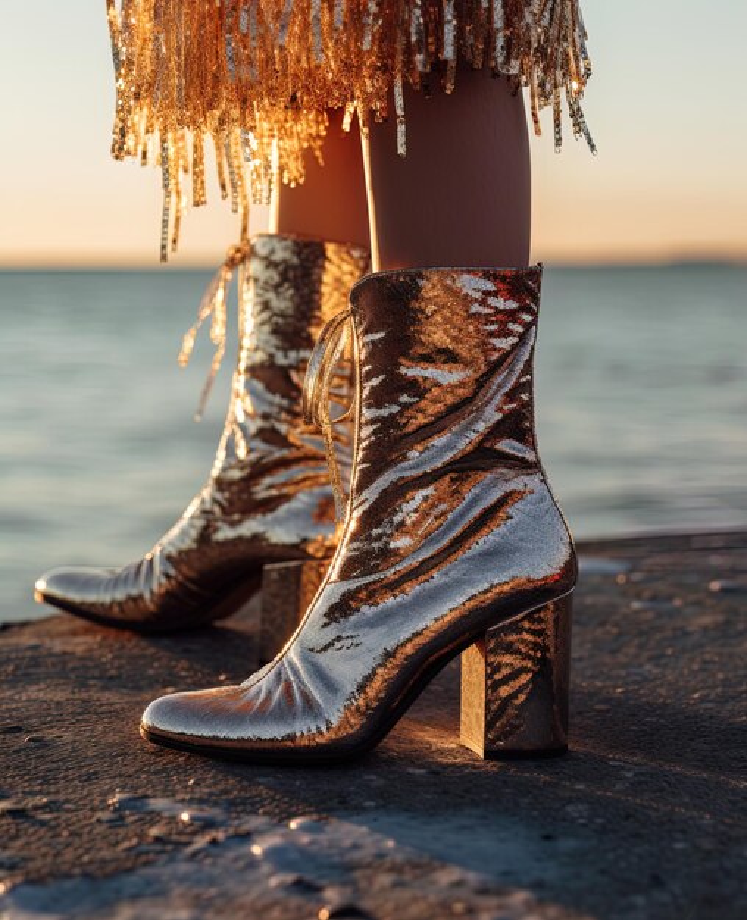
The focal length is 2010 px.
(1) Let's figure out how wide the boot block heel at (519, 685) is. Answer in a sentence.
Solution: Edge to edge, the boot block heel at (519, 685) spans 6.0 cm.
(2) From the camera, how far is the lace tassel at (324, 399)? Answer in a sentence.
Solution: In this image, the depth of the lace tassel at (324, 399) is roughly 117.8 cm.
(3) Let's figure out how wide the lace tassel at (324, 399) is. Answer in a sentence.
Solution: The width across the lace tassel at (324, 399) works out to 2.8 cm.
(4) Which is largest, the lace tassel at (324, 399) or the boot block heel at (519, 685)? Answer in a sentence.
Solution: If the lace tassel at (324, 399) and the boot block heel at (519, 685) were placed side by side, the bigger would be the lace tassel.
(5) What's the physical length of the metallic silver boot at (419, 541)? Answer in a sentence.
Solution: At its longest, the metallic silver boot at (419, 541) measures roughly 27.6 cm.
